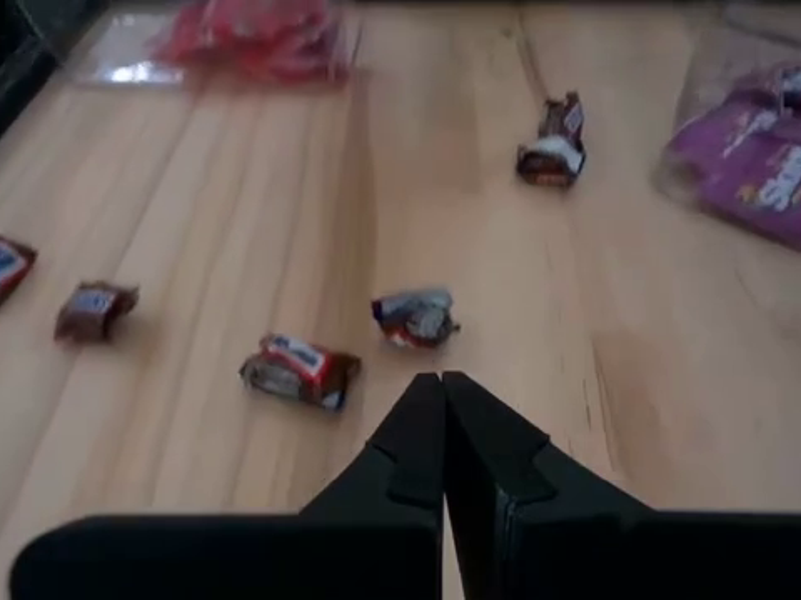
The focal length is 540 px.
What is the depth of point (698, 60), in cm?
42.5
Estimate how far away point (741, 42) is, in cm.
44.1
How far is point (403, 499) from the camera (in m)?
0.060
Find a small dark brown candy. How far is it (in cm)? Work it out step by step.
Pixel: (102, 300)
Edge pixels: (59, 312), (127, 312)
Span in pixels = 127 - 59 = 68 px
Actual span: about 3.3 cm
Depth = focal length * actual span / span in pixels = 540 * 3.3 / 68 = 26.2 cm
